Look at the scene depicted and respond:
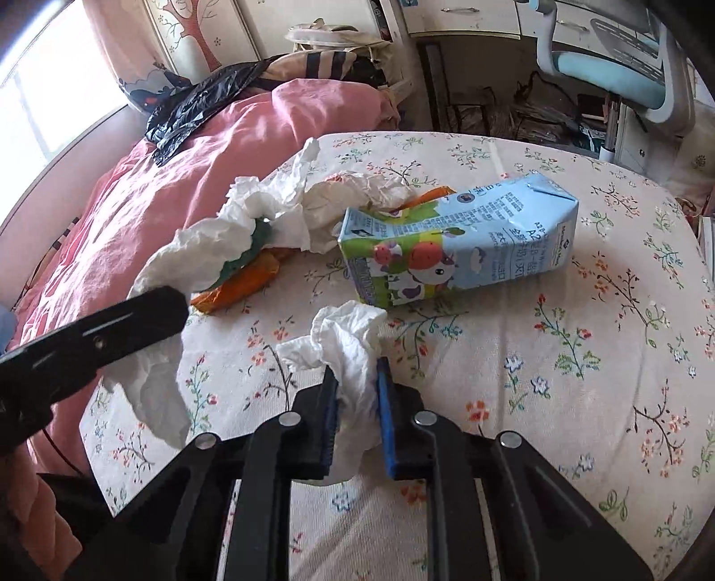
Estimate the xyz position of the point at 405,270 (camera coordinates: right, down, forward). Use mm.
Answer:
(22, -14, 125)

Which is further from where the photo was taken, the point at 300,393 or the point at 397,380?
the point at 397,380

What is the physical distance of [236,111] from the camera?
1.440ft

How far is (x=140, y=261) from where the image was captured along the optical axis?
0.24 metres

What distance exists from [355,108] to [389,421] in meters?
0.54

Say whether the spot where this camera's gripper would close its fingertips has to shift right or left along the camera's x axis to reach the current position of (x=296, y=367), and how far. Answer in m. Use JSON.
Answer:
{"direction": "left", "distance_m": 0.029}

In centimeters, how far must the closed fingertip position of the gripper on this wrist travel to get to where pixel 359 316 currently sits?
2.9

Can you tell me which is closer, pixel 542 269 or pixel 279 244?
pixel 542 269

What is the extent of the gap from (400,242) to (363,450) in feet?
0.30

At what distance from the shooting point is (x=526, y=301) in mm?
132

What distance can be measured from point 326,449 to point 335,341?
0.06 metres

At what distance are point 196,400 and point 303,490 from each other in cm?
9.1

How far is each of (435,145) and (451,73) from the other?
138.1cm

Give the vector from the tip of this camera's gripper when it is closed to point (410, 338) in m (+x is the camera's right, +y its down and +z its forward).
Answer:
(0.026, -0.017, 0.010)

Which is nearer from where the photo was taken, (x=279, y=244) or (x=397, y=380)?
(x=397, y=380)

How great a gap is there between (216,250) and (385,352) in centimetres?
9.3

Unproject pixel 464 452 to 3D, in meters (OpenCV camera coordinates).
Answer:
(0.029, 0.041, 0.062)

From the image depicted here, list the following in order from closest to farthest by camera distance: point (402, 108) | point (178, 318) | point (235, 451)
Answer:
point (235, 451) → point (178, 318) → point (402, 108)

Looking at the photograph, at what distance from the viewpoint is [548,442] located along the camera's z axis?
0.09m

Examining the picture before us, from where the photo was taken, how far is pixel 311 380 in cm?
13.9

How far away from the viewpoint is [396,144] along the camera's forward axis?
0.28m

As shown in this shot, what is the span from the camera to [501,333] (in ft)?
0.41

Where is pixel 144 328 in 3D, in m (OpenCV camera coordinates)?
(-0.075, 0.010, 0.075)

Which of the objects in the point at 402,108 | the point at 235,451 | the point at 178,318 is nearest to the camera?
the point at 235,451

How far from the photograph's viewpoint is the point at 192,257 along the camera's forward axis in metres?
0.09

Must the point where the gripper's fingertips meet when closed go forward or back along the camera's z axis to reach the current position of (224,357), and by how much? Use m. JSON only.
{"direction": "forward", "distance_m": 0.032}

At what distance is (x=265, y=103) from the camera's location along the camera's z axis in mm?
438
